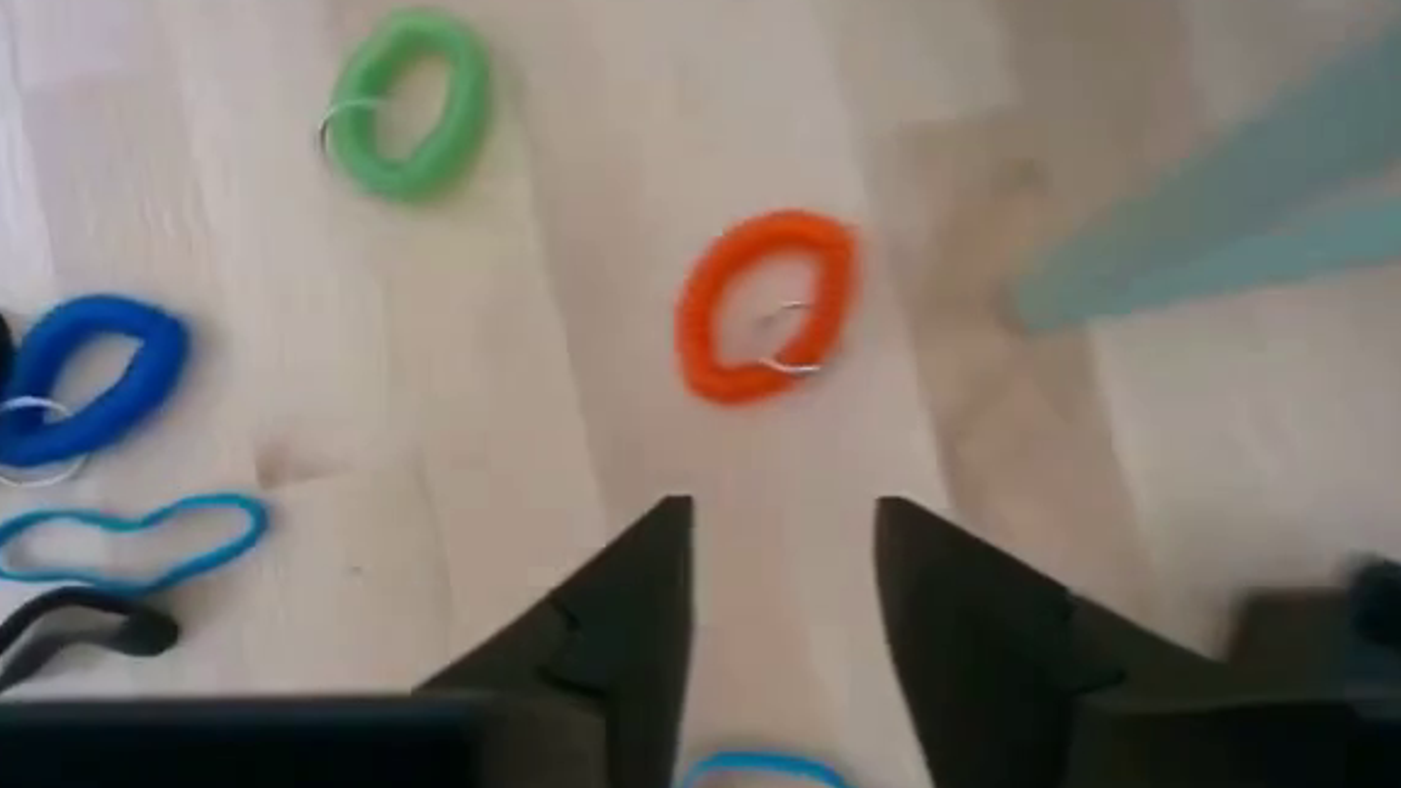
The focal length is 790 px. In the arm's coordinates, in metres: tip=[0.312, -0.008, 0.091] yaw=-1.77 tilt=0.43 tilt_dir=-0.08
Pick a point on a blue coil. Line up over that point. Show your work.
Blue coil: pixel (79, 385)
Where the gripper would land: (780, 491)
Error right in the picture ~ -0.201 m
Error up in the picture ~ 0.029 m
Picture right, in the arm's axes = (cos(yaw), sin(yaw)) = (cos(-1.77), sin(-1.77)) = (-0.198, -0.980)
Picture up, in the arm's axes = (-sin(yaw), cos(yaw)) = (0.980, -0.198)
Move = error right * picture right + error up * picture up = -0.201 * (-0.198, -0.980) + 0.029 * (0.980, -0.198) = (0.068, 0.191) m
Target = tip + move = (0.312, -0.008) + (0.068, 0.191) = (0.380, 0.183) m
Distance to move = sqrt(0.068**2 + 0.191**2) = 0.203 m
Lined up to begin with (within 0.02 m)? 0.203 >= 0.02, so no
